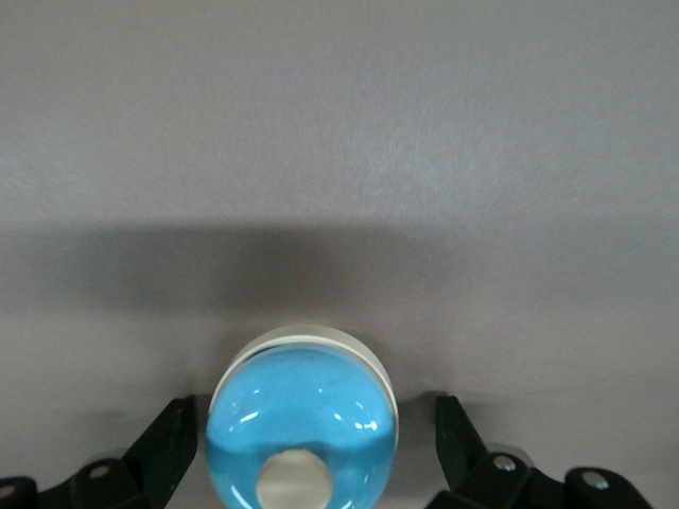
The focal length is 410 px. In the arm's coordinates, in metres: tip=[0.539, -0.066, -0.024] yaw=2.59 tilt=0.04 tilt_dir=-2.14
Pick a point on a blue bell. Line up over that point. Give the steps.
Blue bell: at (301, 423)
Going straight down, the gripper lands at: (314, 405)
Offset right in the picture ≈ 0.000 m
Offset up in the picture ≈ 0.017 m (measured parallel to the ground, though from here the point appears below the landing spot)
Picture right, in the arm's axes = (cos(yaw), sin(yaw)) = (cos(2.59), sin(2.59)) = (-0.852, 0.524)
Picture up, in the arm's axes = (-sin(yaw), cos(yaw)) = (-0.524, -0.852)
Move = offset right · picture right + offset up · picture up = 0.000 · (-0.852, 0.524) + 0.017 · (-0.524, -0.852) = (-0.009, -0.014) m
Goal = tip + move = (0.539, -0.066) + (-0.009, -0.014) = (0.530, -0.080) m
Length of the move = √((-0.009)² + (-0.014)²) = 0.017 m
Already lined up (within 0.02 m)? 0.017 < 0.02, so yes
